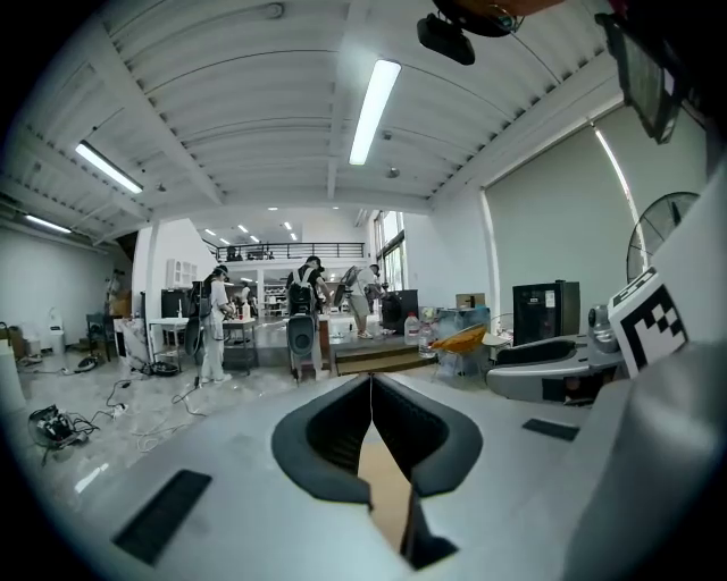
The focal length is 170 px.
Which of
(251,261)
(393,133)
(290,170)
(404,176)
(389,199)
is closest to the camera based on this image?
(393,133)

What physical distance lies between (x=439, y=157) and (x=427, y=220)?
53.78 inches

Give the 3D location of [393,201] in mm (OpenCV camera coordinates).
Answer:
(472, -1520, 2730)

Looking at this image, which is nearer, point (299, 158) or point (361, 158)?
point (361, 158)

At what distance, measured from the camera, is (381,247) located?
5387 millimetres

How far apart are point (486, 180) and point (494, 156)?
0.375 m

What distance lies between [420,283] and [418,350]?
1.579 meters

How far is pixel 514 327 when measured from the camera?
0.972 meters

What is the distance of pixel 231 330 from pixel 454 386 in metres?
2.923

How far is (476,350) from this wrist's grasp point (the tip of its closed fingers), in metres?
2.186

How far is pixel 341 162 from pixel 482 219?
1.971m

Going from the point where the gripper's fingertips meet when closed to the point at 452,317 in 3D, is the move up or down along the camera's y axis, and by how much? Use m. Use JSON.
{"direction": "down", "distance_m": 0.274}

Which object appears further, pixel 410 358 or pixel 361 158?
pixel 410 358

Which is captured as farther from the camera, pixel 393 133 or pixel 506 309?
pixel 506 309

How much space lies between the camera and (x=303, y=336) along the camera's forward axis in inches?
67.84

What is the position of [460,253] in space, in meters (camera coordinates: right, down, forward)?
(1.418, -0.541, 2.351)

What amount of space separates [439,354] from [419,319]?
97.2 cm

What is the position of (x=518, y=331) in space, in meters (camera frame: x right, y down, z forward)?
(1.052, 0.294, 0.933)

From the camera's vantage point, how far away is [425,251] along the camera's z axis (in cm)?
327.2

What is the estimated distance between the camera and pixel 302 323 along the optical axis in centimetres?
172.1

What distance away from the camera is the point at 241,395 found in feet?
4.449

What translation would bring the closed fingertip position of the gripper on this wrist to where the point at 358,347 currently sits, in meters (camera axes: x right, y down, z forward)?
(-0.121, 0.808, 2.332)

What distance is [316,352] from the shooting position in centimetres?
185.2

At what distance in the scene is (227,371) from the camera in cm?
183.4

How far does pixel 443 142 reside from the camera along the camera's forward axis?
151.8 cm

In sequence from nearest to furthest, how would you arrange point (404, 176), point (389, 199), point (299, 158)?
point (299, 158) < point (404, 176) < point (389, 199)

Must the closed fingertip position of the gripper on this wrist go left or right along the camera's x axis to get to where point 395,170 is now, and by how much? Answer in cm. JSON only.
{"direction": "right", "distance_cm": 32.7}
